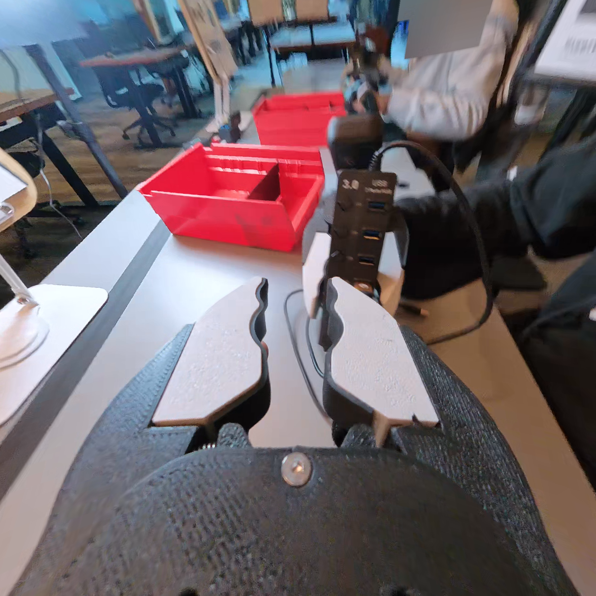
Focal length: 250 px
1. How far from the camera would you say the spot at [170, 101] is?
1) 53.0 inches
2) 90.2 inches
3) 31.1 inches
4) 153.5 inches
4
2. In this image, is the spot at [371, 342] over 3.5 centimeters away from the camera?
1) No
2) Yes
2
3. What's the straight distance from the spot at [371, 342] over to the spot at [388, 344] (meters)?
0.005 meters
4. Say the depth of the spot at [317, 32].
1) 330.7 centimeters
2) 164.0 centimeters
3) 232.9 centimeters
3
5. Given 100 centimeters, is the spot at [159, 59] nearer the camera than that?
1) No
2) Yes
1
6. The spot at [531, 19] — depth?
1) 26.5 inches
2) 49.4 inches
1
